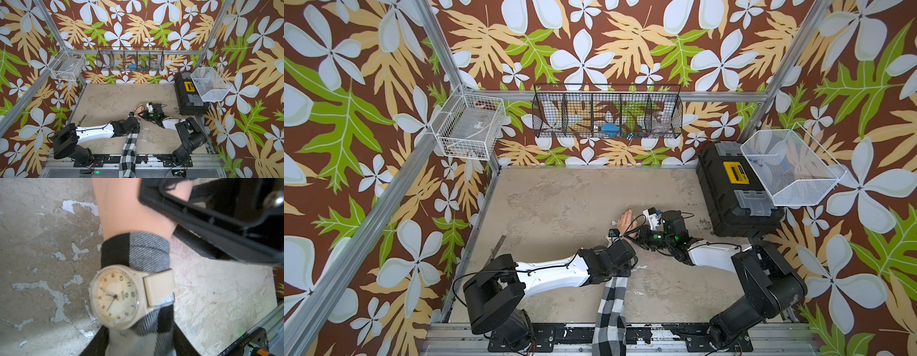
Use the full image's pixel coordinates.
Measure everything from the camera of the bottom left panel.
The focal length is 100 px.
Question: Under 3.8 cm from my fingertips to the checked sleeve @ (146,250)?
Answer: no

